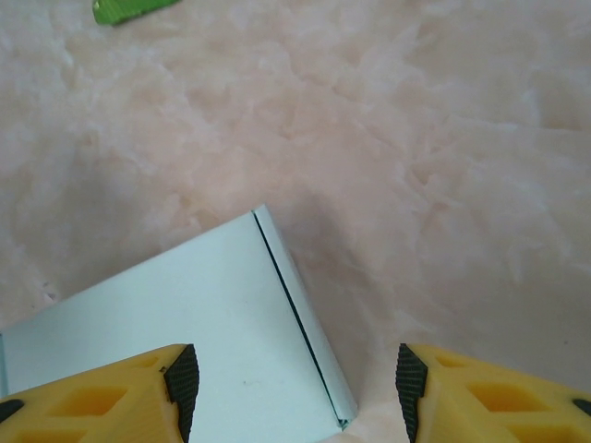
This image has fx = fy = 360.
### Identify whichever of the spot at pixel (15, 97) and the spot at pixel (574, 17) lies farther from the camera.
the spot at pixel (15, 97)

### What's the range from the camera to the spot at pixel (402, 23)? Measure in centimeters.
24.0 cm

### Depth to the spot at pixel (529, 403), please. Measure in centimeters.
6.4 cm

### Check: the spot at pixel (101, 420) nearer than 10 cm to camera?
yep

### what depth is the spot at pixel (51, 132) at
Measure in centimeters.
26.6 cm

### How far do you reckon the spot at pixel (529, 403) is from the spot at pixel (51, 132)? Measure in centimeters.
31.7 cm

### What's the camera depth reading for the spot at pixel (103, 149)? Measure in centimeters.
25.3 cm

